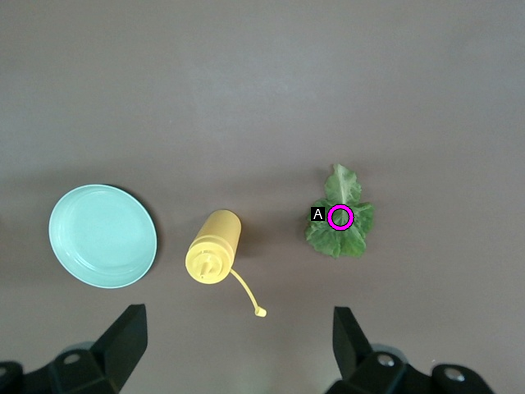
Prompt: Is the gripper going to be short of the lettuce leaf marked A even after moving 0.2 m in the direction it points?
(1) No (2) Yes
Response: 2

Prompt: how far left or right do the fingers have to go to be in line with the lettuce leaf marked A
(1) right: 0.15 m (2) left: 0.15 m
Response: 1

